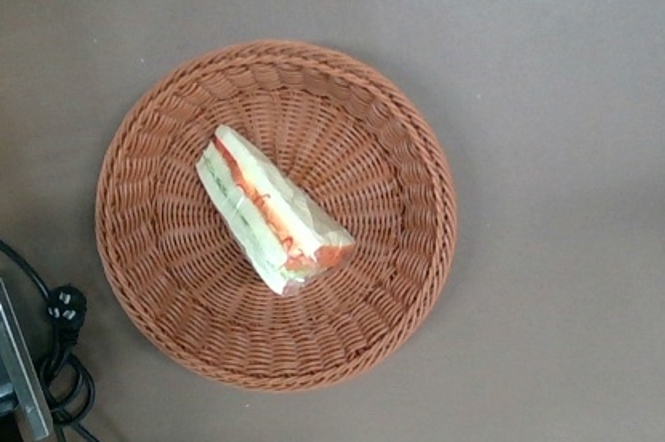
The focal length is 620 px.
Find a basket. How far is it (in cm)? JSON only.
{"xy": [157, 289], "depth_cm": 54.8}
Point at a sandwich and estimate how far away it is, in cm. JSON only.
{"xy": [270, 212], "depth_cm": 45.5}
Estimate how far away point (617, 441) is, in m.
0.604
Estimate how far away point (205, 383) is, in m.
0.601
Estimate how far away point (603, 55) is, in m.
0.515
